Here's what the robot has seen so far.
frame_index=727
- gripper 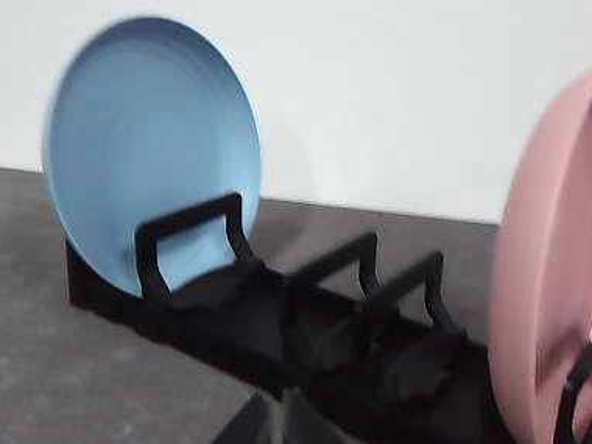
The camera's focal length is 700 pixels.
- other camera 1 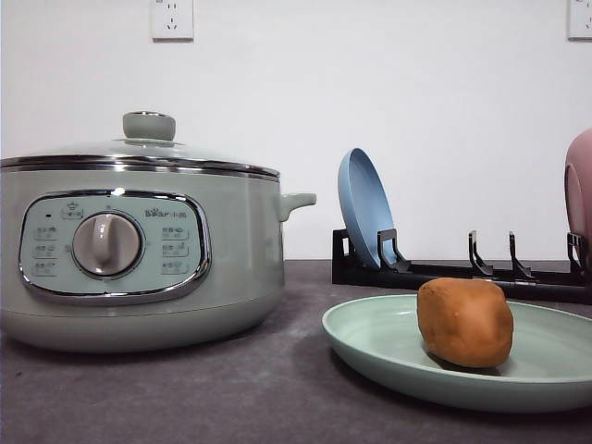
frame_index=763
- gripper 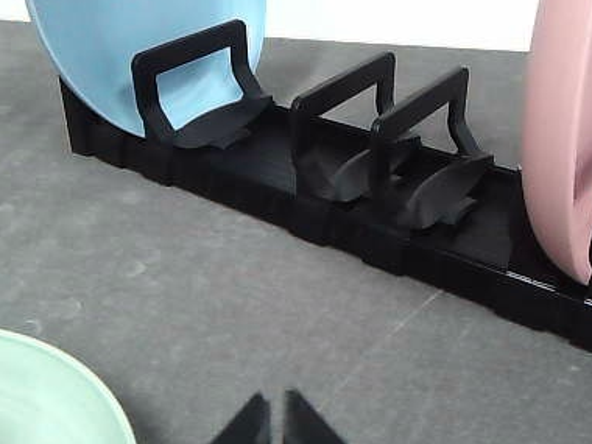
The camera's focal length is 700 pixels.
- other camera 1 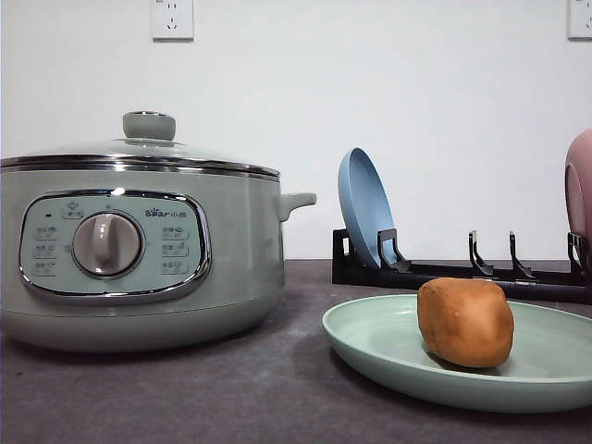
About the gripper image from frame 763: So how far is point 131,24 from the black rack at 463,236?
Approx. 256 millimeters.
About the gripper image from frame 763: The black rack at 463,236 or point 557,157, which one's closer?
Point 557,157.
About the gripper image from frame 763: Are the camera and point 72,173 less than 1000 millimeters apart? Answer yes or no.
Yes.
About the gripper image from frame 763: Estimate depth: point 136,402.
Approx. 287 millimeters.
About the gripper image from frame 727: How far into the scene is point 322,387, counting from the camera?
Approx. 396 millimeters.
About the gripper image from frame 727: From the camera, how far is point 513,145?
Approx. 708 millimeters.
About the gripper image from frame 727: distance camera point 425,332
Approx. 472 millimeters.
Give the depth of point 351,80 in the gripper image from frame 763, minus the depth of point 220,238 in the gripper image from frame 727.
-133 millimeters.
